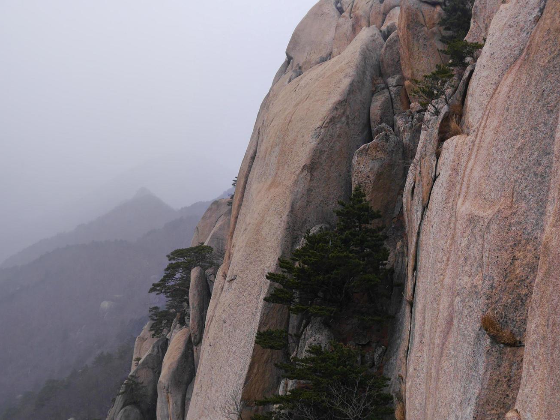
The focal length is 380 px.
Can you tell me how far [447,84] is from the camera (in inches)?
512

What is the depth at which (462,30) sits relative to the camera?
58.2ft

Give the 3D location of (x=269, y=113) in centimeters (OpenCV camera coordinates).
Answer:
(-64, -580, 2304)

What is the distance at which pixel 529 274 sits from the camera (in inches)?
245

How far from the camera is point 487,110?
27.2ft

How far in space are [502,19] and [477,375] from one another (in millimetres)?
7762

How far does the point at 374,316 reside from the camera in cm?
1217

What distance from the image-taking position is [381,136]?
49.6 ft

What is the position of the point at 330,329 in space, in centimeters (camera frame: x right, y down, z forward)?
(166, 397, 1284)

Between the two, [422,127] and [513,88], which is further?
[422,127]

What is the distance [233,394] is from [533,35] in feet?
43.7

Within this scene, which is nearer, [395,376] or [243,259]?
[395,376]

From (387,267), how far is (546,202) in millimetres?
7490

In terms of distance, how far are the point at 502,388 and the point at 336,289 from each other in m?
7.07

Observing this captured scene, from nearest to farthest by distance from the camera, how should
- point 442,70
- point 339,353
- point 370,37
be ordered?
point 339,353 → point 442,70 → point 370,37

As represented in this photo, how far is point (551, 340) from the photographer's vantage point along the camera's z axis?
5110 mm

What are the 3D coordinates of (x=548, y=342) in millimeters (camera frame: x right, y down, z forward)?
(3520, 1735, 5160)

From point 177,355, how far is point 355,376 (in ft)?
48.9

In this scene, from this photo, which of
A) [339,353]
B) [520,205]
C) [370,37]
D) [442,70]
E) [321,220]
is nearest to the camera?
[520,205]

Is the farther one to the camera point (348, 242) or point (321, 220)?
point (321, 220)

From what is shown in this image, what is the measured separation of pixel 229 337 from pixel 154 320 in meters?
19.8

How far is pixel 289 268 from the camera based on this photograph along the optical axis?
1289 cm

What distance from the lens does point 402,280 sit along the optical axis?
12759 millimetres
